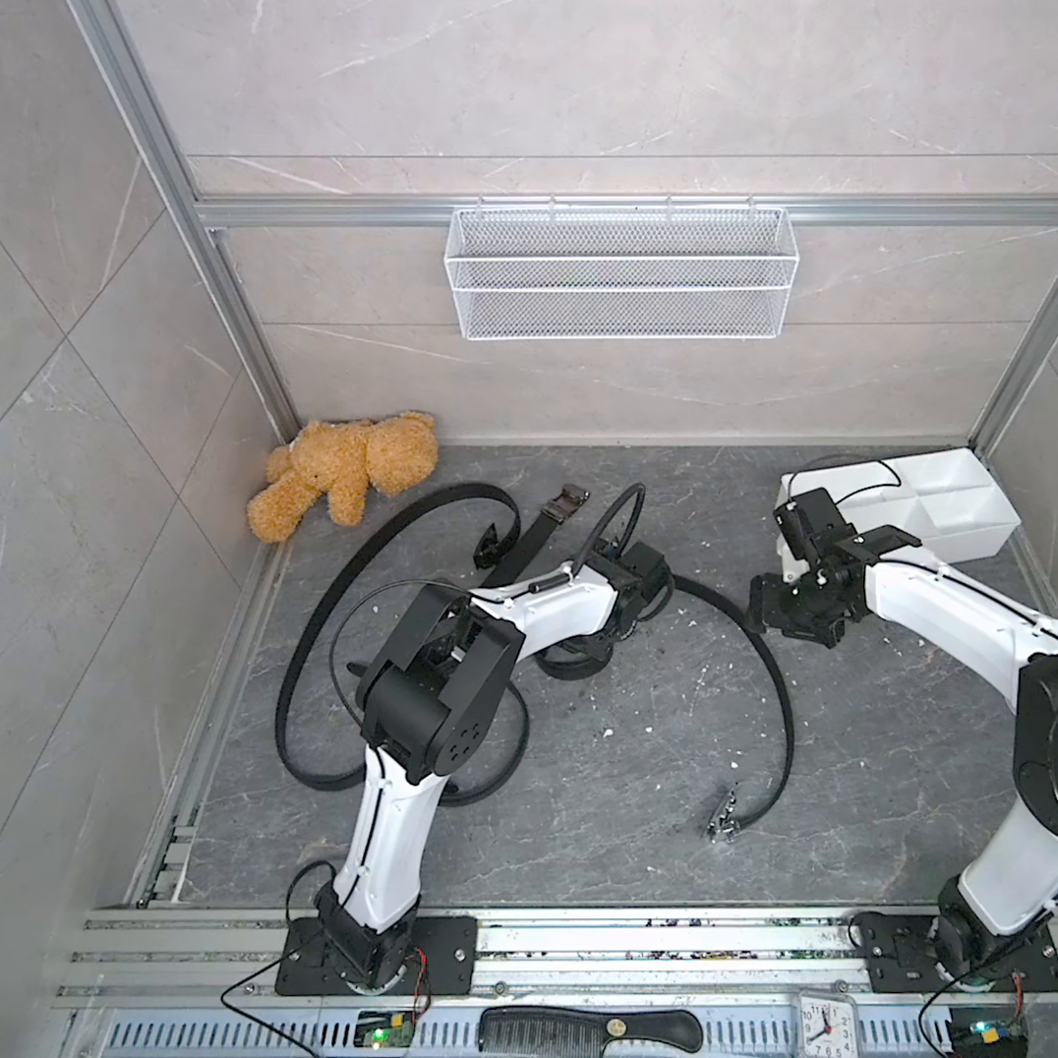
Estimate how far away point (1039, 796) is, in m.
0.506
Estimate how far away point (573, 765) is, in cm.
88.4
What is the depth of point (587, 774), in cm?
87.8
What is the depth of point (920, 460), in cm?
112.0
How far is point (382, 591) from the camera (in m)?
0.540
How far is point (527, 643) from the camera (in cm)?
55.2
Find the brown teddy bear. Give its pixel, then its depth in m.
(389, 454), 1.081 m
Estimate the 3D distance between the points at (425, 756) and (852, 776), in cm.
57.3
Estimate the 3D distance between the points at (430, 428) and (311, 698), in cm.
44.2
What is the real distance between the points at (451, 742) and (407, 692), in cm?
5.3
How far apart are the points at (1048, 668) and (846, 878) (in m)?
0.448
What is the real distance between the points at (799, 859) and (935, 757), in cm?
22.6
